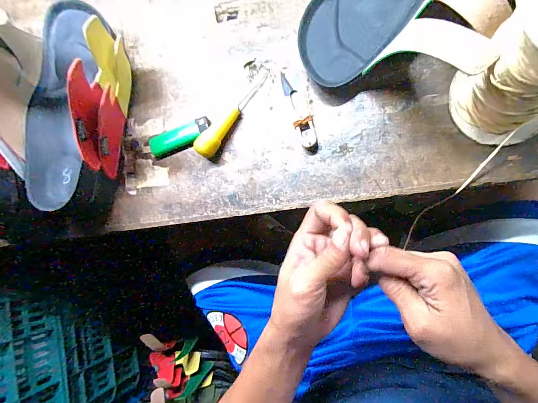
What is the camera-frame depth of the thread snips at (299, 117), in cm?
34.6
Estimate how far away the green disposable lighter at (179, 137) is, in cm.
36.5
